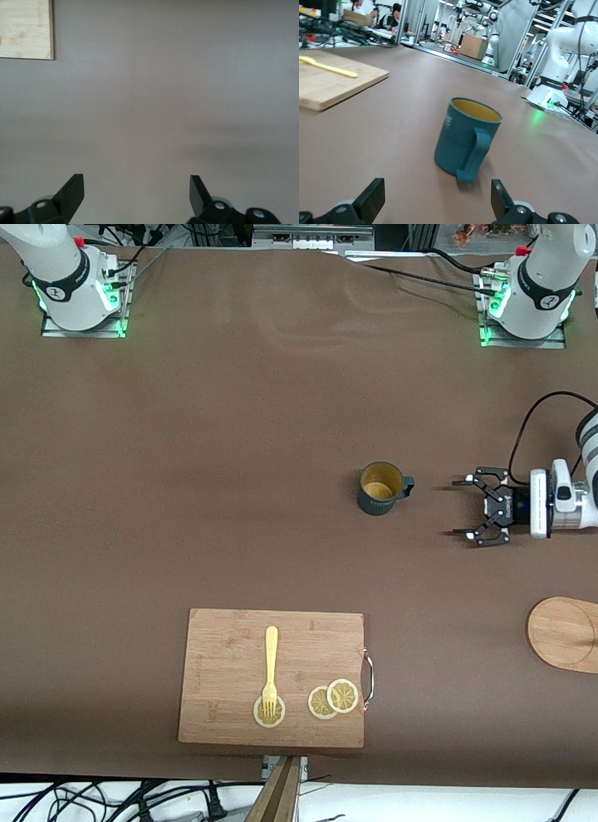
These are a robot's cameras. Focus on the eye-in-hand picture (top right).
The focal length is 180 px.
For a straight-on approach to the yellow fork at (328, 66), what lateral and vertical repositioning does the gripper need first?
=> 28.9 cm to the left and 15.4 cm up
How much further along its pointing direction must the tool tip go to reach the level of the yellow fork at (328, 66)?
=> 29.2 cm
